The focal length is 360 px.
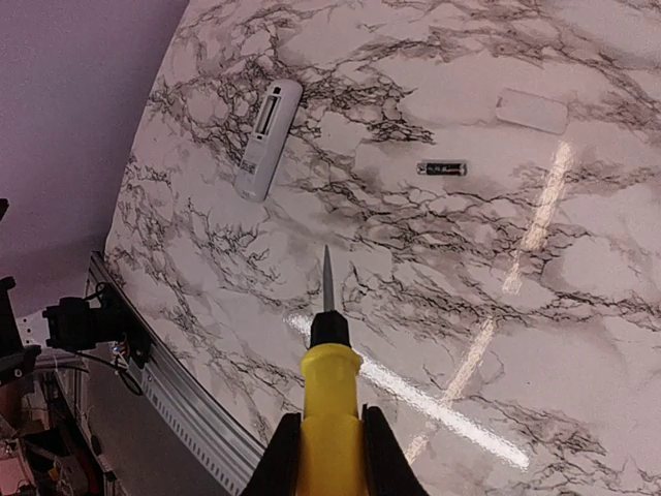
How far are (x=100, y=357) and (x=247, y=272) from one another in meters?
0.497

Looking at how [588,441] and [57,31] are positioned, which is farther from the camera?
[57,31]

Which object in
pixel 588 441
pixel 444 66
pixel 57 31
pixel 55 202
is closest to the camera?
pixel 588 441

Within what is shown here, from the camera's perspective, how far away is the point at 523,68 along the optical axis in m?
0.246

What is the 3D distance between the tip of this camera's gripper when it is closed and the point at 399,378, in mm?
225

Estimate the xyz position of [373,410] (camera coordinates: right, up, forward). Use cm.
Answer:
(1.4, -4.4, 8.8)

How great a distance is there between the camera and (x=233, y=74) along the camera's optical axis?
0.442 m

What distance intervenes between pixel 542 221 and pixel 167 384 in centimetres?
54.1

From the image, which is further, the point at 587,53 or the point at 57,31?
the point at 57,31

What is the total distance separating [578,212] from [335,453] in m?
0.256

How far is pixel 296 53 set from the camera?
38.2 centimetres

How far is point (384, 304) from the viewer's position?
31.1cm

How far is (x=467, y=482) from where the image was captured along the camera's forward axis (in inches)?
9.98

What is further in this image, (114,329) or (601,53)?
(114,329)

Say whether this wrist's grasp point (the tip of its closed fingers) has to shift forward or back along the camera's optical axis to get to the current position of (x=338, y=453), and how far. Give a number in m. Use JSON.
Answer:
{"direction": "back", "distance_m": 0.021}

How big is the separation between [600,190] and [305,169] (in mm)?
279

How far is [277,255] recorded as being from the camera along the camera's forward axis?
380 millimetres

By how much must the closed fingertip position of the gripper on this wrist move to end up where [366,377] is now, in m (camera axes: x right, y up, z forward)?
(0.039, -0.072, 0.222)

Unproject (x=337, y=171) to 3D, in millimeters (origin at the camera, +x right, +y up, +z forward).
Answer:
(15, 72, 344)

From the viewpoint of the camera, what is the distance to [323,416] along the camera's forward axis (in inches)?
3.26

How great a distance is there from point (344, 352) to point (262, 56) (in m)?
0.423

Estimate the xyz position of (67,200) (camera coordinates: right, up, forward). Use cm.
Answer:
(-51.7, 9.0, 59.3)

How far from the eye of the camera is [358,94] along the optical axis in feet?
1.096

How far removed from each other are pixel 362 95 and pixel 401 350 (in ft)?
0.805

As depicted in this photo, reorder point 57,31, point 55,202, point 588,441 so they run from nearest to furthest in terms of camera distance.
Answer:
1. point 588,441
2. point 57,31
3. point 55,202

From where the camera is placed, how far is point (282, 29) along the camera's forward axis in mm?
399

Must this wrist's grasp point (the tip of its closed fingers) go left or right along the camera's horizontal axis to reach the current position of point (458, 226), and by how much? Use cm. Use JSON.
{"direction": "right", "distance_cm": 10.9}
